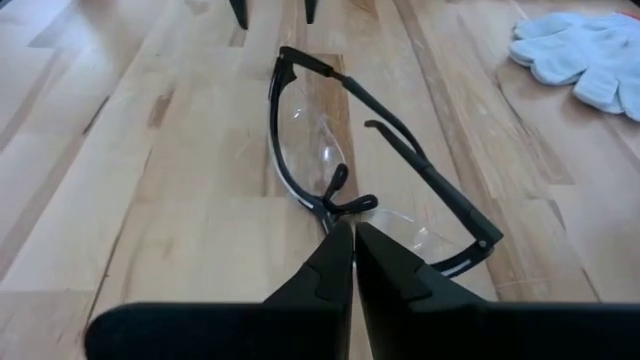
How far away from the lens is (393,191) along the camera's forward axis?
207 mm

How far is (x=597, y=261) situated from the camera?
188 millimetres

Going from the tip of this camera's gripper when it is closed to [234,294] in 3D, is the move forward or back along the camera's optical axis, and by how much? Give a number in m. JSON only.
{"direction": "forward", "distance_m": 0.050}

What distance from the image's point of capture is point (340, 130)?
237mm

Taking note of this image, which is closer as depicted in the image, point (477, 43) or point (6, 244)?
point (6, 244)

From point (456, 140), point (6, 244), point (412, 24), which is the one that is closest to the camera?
point (6, 244)

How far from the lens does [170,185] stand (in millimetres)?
196

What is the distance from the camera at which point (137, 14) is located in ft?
1.03

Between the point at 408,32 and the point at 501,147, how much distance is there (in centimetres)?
16.6

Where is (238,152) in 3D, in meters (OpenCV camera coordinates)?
(-0.057, -0.020, 0.216)

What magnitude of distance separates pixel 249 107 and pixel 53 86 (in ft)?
0.49

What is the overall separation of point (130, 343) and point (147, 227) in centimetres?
16.1

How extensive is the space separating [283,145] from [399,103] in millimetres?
104

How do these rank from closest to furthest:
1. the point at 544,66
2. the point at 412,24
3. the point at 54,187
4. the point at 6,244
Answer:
1. the point at 6,244
2. the point at 54,187
3. the point at 544,66
4. the point at 412,24

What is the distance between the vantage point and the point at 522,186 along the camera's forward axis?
21.8 centimetres

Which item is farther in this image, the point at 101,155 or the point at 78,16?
the point at 78,16

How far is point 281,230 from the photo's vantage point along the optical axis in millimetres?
183

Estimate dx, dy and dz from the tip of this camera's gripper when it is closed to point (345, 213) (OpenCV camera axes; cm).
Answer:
(0.2, 0.0, 8.3)

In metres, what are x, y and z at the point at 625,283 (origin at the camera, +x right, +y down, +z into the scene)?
(0.169, 0.057, 0.180)

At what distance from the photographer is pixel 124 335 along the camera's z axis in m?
0.04

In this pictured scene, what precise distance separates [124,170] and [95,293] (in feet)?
0.25

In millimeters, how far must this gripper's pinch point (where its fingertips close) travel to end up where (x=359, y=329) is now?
69

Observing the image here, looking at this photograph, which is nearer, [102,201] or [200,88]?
[102,201]

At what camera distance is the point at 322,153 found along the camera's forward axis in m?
0.22

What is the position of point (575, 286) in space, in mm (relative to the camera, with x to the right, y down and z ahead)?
(139, 58, 177)

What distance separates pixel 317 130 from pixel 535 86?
0.695ft

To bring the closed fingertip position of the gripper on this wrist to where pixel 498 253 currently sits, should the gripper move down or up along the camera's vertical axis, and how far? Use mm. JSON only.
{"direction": "down", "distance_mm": 23}
